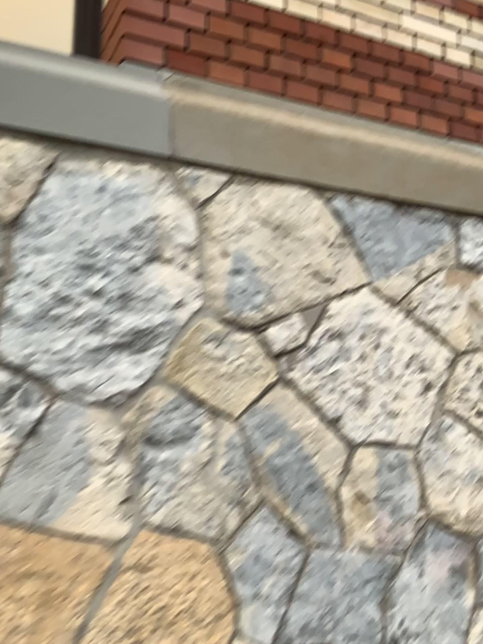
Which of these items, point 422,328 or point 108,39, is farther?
point 422,328

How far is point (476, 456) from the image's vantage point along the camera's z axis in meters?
2.07

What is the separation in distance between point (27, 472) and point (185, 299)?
56 cm

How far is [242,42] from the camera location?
2079mm

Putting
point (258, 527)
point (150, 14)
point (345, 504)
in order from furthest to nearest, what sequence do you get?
point (150, 14)
point (345, 504)
point (258, 527)

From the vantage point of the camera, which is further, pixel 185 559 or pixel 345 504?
pixel 345 504

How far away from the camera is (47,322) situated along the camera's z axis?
1.56 m

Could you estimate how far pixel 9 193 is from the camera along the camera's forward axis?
5.17ft

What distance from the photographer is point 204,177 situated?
1.81 metres

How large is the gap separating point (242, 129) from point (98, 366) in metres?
0.78

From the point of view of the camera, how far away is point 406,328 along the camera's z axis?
6.68 feet

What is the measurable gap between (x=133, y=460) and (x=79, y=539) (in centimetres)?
21

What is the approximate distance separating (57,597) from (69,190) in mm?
925

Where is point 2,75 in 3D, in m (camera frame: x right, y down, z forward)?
(-0.57, -0.58, 1.62)

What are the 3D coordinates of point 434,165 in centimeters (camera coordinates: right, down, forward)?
(62, -50, 220)

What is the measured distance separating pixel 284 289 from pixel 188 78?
0.69 metres

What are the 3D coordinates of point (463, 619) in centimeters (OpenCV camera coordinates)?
(63, 85, 194)

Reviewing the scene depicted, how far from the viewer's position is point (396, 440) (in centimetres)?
195

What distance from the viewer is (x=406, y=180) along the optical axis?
2.14 m

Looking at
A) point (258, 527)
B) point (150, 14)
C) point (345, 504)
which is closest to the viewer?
point (258, 527)

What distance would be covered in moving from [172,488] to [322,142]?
108cm

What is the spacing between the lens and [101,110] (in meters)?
1.70

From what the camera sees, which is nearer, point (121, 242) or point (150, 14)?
point (121, 242)
